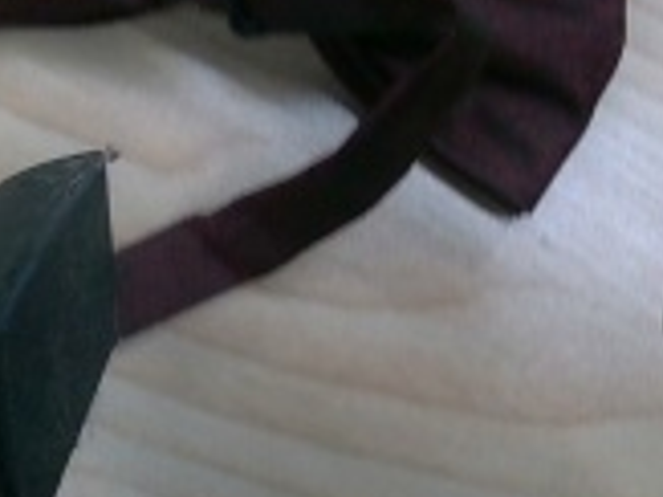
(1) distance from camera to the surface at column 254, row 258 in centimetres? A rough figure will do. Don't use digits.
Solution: Fifteen centimetres.
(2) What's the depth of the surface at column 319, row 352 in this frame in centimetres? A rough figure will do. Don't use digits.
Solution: Fifteen centimetres.
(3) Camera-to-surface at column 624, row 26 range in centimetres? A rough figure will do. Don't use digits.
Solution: Fifteen centimetres.
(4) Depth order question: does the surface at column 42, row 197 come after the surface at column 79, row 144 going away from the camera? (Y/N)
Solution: N.
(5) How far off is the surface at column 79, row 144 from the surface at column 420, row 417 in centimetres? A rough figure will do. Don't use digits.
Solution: Eight centimetres.
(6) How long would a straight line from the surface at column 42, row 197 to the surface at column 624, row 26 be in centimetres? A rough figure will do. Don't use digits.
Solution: Eleven centimetres.
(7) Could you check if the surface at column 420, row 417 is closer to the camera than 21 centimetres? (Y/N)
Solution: Y.
